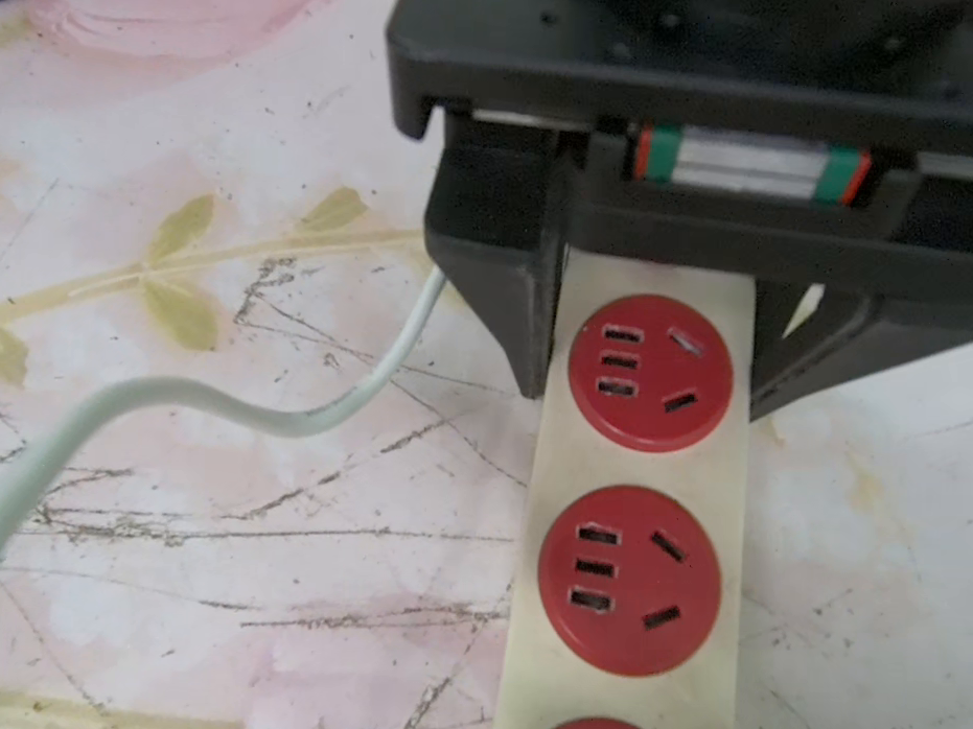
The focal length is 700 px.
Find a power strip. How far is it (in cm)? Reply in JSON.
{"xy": [677, 702], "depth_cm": 14.3}
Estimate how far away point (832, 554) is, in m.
0.183
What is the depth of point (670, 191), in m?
0.103
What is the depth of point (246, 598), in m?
0.182
